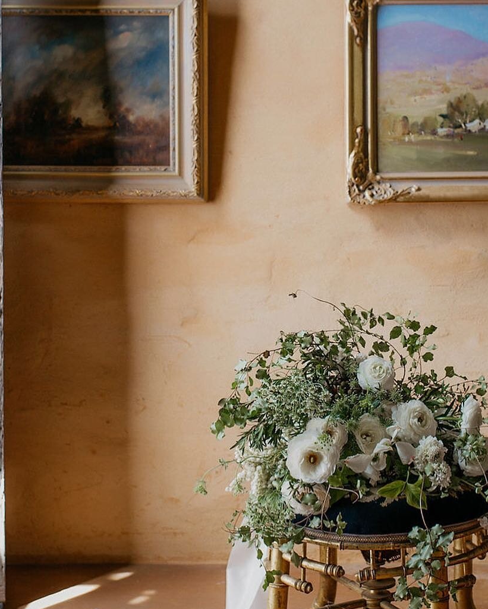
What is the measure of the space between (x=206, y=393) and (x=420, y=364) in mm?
854

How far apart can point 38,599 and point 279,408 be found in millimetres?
1317

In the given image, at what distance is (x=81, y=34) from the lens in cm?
317

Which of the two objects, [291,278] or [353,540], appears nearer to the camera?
[353,540]

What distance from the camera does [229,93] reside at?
3210 mm

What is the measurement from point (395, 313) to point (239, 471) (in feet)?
2.80

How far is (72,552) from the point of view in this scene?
340 cm

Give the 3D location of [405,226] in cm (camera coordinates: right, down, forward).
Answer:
(62, -30, 322)

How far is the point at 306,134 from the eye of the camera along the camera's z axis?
3206 mm

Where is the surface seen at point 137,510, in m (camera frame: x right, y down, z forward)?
(-0.41, 0.80, 3.38)

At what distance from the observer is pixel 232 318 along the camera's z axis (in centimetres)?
329

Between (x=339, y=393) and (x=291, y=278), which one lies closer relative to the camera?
(x=339, y=393)

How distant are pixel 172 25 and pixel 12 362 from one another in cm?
143

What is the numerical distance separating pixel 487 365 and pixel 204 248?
118 cm

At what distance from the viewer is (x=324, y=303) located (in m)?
3.26

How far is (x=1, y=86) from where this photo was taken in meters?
2.94

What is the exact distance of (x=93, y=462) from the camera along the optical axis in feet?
11.1

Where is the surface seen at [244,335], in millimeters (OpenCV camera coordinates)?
(4, 117, 3294)

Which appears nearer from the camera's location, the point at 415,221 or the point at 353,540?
the point at 353,540

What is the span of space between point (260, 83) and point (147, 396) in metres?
1.28

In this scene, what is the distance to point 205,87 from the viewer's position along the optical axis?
3155mm
